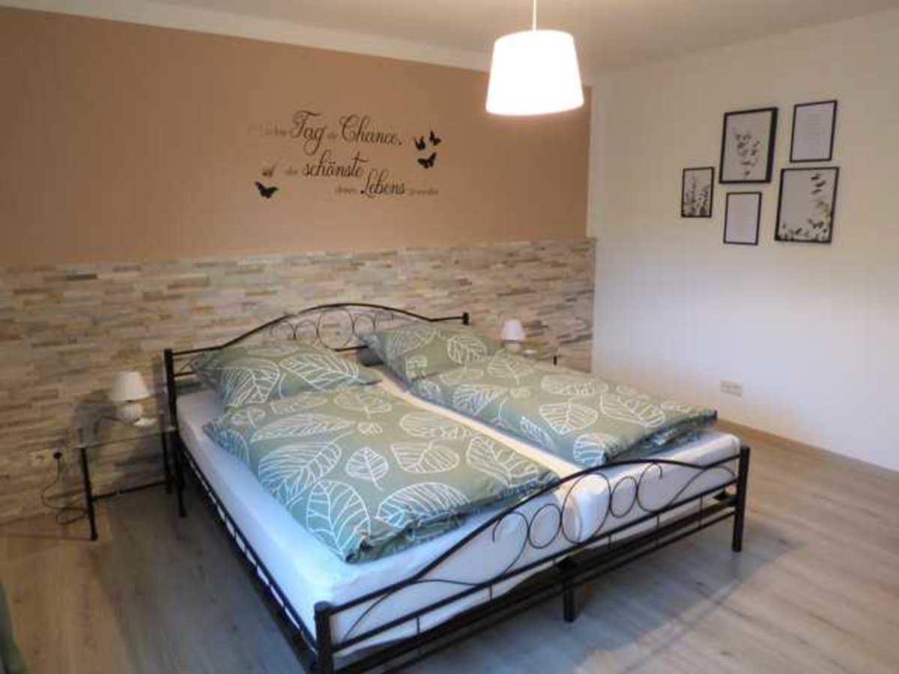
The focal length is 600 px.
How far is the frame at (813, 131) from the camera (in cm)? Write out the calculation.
Edges: (813, 102), (813, 162)
Real size ≈ 33.9 cm
Size in pixels = 162 − 102 = 60 px
Depth = focal length × real size / size in pixels = 600 × 33.9 / 60 = 339.0 cm
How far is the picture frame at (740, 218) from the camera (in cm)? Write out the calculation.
Edges: (742, 192), (742, 245)
Real size ≈ 33.1 cm
Size in pixels = 245 − 192 = 53 px
Depth = focal length × real size / size in pixels = 600 × 33.1 / 53 = 374.7 cm
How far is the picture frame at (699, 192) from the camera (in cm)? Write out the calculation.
Edges: (698, 167), (696, 218)
Real size ≈ 34.1 cm
Size in pixels = √((698 − 696)² + (218 − 167)²) = 51 px
Depth = focal length × real size / size in pixels = 600 × 34.1 / 51 = 401.2 cm
